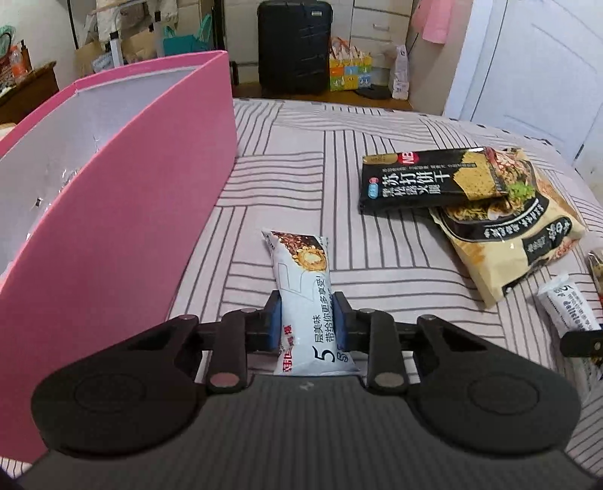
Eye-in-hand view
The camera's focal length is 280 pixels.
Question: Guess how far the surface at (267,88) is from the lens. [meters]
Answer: approximately 1.362 m

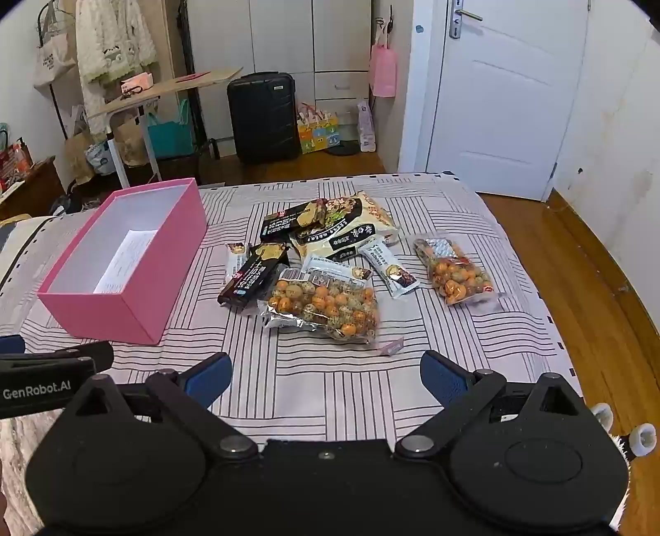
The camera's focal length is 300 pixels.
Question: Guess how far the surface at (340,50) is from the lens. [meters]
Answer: approximately 1.455 m

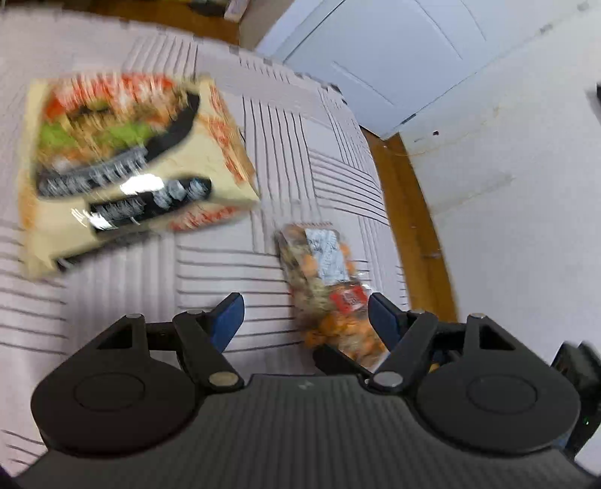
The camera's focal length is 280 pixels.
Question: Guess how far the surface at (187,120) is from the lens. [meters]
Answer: approximately 0.167 m

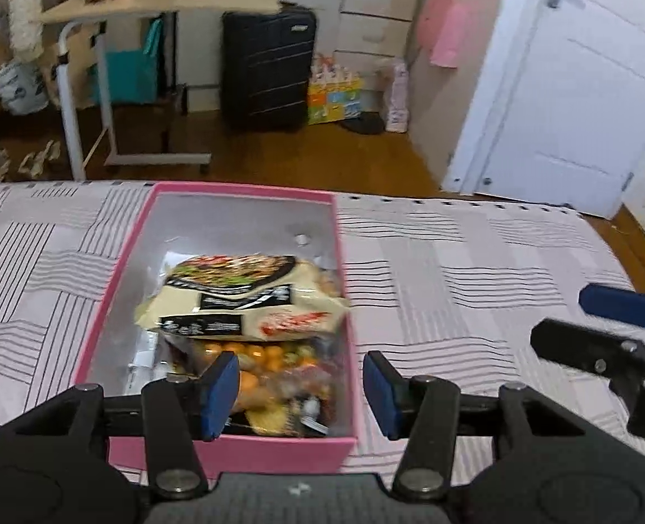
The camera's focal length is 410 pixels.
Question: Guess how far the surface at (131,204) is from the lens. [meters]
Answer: approximately 0.579 m

